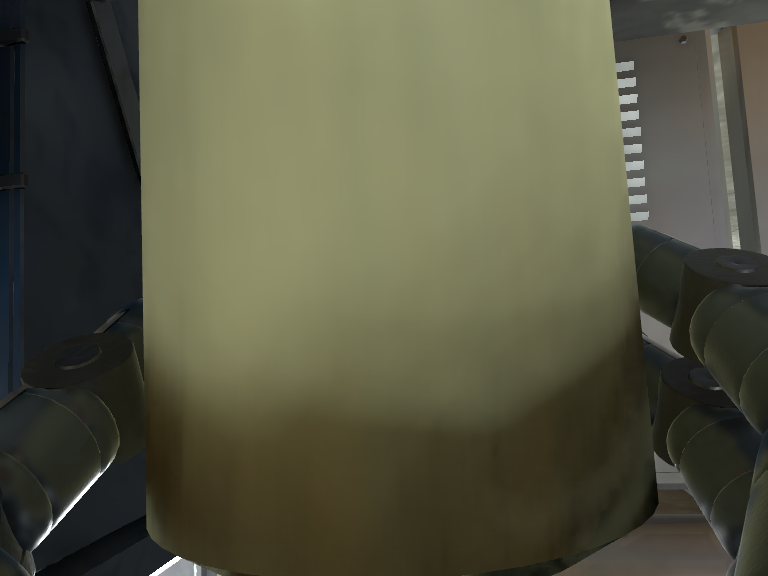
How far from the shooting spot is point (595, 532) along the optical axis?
0.254ft

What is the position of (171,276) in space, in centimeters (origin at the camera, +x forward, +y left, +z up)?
(8.7, 3.2, 0.2)

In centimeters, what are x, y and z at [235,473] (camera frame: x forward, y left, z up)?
(7.7, 1.9, -2.4)

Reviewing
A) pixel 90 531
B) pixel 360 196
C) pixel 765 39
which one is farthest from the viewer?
pixel 765 39

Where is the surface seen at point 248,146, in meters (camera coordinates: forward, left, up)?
(0.079, 0.018, 0.019)

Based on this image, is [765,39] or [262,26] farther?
[765,39]

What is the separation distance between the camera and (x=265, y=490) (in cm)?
7.4

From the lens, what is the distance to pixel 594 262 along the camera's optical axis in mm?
84

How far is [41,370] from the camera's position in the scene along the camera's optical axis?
10.0 centimetres

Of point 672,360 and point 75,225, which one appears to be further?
point 75,225

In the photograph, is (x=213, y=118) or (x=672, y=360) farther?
(x=672, y=360)

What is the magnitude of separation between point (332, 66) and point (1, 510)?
0.243 feet

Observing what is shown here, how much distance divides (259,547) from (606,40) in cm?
9.4

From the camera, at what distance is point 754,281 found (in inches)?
3.65

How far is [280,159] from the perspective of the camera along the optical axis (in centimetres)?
7.7

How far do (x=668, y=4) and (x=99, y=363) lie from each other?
0.34 metres

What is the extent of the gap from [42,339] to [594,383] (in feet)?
0.61

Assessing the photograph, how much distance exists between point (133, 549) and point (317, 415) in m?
0.21

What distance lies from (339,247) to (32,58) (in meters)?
0.19

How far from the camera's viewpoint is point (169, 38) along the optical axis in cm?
9.0

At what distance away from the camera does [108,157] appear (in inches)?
9.40

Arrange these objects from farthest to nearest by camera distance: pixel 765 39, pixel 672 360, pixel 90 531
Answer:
pixel 765 39 → pixel 90 531 → pixel 672 360

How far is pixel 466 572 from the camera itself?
2.78 inches
